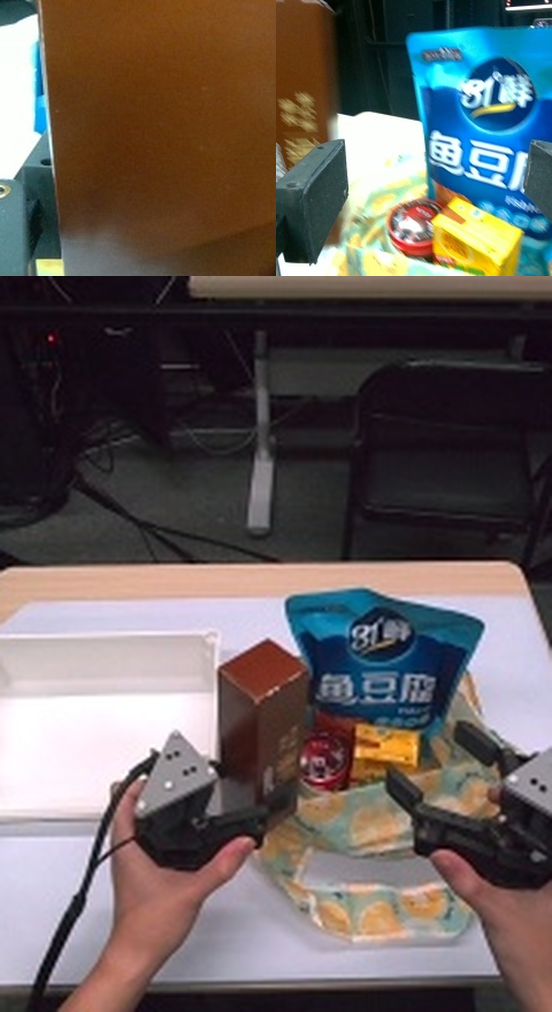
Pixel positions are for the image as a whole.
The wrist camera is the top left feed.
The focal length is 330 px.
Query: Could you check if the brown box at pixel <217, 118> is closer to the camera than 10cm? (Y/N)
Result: Y
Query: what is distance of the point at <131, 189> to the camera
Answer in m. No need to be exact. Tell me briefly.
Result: From where the picture was taken, the point at <131, 189> is about 0.07m away.
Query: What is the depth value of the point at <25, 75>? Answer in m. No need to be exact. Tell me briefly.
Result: In this image, the depth of the point at <25, 75> is roughly 0.40m.
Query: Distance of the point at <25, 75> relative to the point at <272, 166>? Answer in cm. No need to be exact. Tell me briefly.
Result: Taking depth into account, the point at <272, 166> and the point at <25, 75> are 38cm apart.
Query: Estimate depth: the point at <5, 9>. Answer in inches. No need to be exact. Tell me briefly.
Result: The range from the camera to the point at <5, 9> is 44in.
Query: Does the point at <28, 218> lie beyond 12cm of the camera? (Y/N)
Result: N
